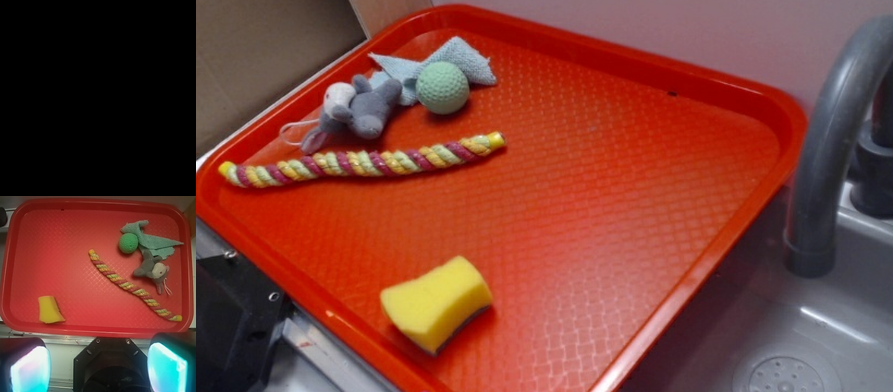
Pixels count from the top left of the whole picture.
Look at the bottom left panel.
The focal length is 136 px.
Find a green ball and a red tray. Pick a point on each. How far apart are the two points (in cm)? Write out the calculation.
Green ball: pixel (128, 242), depth ≈ 26.1 cm
Red tray: pixel (52, 245), depth ≈ 30.8 cm
Gap in the image plane ≈ 16.6 cm
Depth gap = 30.8 - 26.1 = 4.7 cm
Straight-line distance = √(gap in the image plane² + depth gap²) = √(16.6² + 4.7²) = 17.3 cm
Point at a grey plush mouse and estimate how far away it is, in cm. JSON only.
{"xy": [153, 270], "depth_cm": 25.7}
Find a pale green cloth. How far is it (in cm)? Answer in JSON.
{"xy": [150, 238], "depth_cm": 28.9}
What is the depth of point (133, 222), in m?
0.304
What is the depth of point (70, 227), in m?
0.310
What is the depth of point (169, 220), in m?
0.300
